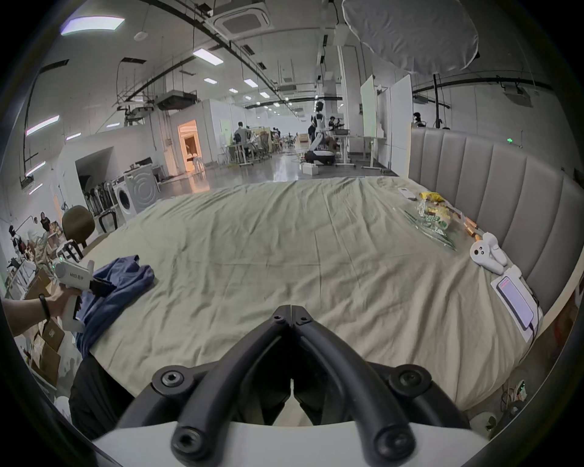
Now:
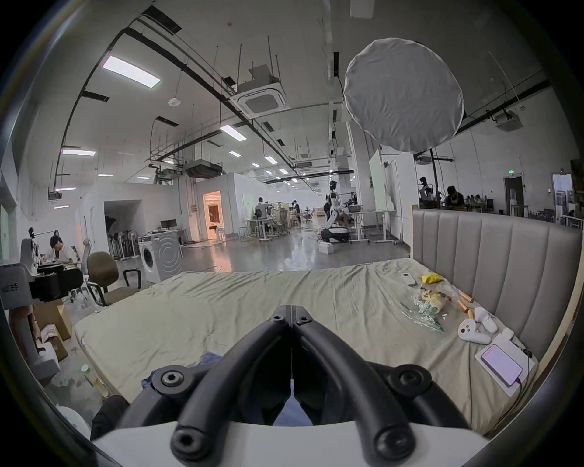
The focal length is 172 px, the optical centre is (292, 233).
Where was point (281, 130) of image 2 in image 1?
[263, 53]
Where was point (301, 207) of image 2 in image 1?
[283, 133]
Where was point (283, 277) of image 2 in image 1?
[266, 187]
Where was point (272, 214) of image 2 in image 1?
[252, 138]
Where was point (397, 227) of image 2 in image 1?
[385, 155]
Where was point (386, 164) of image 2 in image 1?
[379, 92]
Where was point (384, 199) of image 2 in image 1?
[373, 126]
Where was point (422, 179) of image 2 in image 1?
[416, 114]
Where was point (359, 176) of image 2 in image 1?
[348, 103]
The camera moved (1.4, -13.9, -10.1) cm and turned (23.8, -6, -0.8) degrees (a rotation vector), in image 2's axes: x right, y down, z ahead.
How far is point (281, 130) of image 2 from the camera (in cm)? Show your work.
In image 1: (263, 53)
Lens distortion: too large to triangulate
Depth by eye ≈ 732.3 cm
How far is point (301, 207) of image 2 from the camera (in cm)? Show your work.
In image 1: (283, 133)
Lens distortion: too large to triangulate
Depth by eye ≈ 770.2 cm
